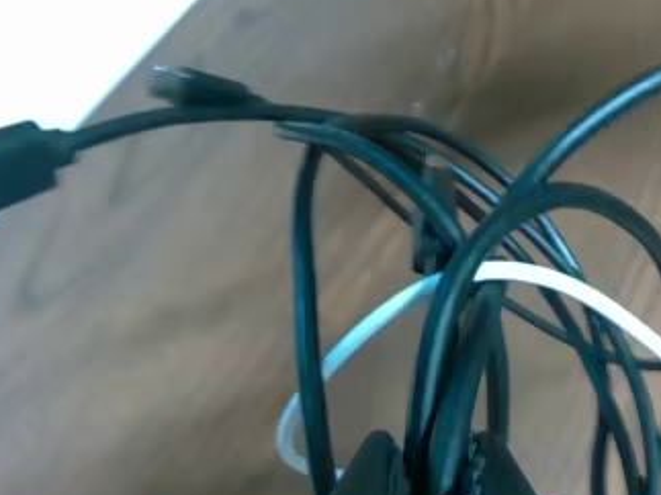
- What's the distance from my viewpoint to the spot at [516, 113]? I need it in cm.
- Its depth is about 50.0 centimeters.
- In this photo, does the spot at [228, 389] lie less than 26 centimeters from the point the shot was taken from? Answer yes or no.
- no
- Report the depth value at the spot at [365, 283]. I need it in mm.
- Roughly 451 millimeters from the viewpoint.
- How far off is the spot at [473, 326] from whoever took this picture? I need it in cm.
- That's 10.4 centimeters.
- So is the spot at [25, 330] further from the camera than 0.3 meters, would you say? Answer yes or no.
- yes
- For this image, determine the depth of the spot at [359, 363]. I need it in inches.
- It's about 16.4 inches away.
